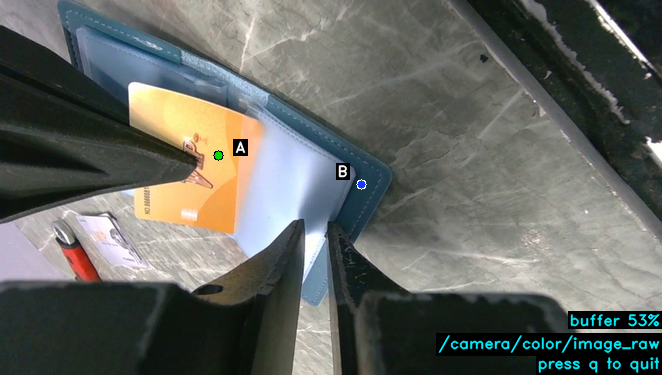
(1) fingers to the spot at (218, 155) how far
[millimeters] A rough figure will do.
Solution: 56
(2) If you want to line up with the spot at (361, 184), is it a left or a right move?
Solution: right
